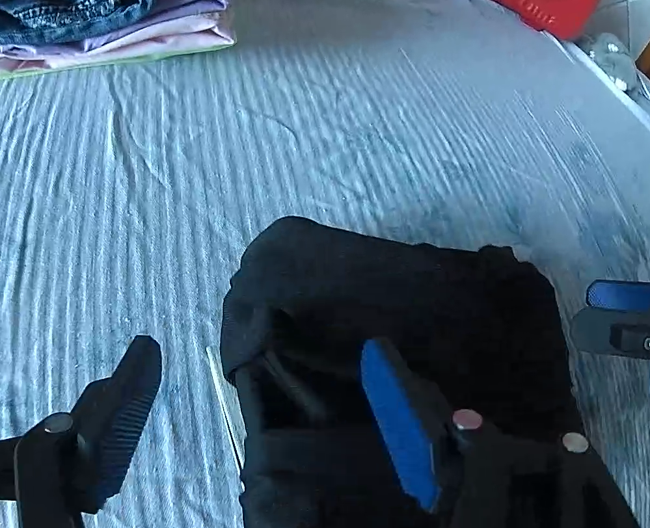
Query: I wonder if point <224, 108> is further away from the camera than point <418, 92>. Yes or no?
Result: no
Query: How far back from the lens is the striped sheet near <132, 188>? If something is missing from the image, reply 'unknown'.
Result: 0.201 m
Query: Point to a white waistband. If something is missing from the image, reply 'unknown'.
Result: unknown
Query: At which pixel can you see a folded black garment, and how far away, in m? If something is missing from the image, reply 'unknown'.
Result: <393, 318>, 0.163 m
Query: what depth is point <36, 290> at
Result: 0.162 m
